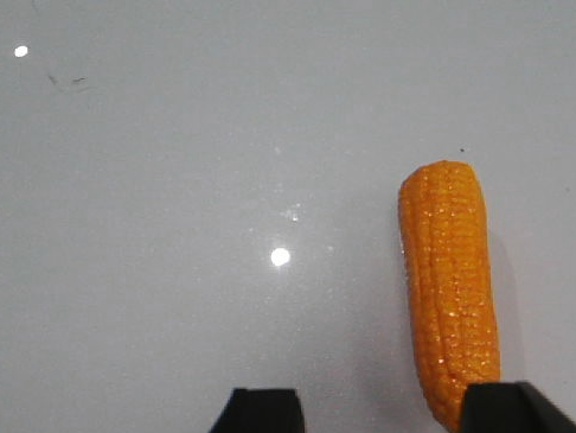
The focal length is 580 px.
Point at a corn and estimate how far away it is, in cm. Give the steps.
Pixel: (441, 207)
Edge pixels: (409, 302), (491, 293)
Apparent span = sqrt((491 - 409)^2 + (302 - 293)^2) = 82 px
True span: about 3.8 cm
Depth = focal length * true span / apparent span = 580 * 3.8 / 82 = 26.9 cm
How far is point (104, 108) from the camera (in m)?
0.401
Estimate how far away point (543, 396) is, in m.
0.108
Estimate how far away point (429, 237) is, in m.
0.275
